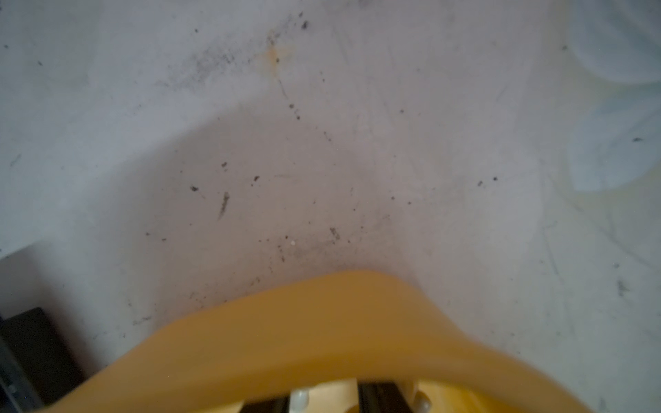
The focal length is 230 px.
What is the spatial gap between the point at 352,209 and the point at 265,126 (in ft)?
0.158

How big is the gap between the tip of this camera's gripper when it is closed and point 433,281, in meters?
0.055

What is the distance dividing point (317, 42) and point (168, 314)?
130 millimetres

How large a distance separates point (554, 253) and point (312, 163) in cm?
10.8

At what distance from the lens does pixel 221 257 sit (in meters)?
0.104

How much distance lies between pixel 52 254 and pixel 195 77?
0.103 meters

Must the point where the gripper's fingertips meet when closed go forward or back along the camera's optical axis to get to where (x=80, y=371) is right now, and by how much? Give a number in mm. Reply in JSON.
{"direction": "forward", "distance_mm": 19}

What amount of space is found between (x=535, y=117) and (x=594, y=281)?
2.77 inches

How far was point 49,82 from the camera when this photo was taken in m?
0.096

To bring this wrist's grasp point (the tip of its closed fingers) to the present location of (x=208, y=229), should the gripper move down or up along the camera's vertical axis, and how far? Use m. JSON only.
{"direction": "up", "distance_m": 0.046}

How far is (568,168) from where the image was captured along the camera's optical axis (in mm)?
91

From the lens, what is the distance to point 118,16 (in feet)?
0.299

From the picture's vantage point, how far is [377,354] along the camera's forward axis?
3.3 centimetres

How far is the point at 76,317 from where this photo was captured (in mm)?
112

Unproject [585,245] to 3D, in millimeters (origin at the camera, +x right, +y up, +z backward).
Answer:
(109, -10, -96)

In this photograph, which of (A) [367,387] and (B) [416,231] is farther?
(B) [416,231]

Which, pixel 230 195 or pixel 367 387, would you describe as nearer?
pixel 367 387

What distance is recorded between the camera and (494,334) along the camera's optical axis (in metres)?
0.103

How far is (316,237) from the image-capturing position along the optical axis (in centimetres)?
10.0

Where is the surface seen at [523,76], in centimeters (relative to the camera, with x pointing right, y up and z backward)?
(7.5, 5.0, -8.7)

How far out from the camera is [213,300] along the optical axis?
4.21 inches

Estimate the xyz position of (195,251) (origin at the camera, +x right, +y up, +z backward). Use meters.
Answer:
(-0.058, -0.014, -0.104)

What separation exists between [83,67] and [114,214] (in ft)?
0.188

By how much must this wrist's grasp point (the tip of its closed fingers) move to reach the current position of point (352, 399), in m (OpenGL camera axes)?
(0.014, -0.028, -0.012)

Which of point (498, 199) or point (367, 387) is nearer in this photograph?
point (367, 387)
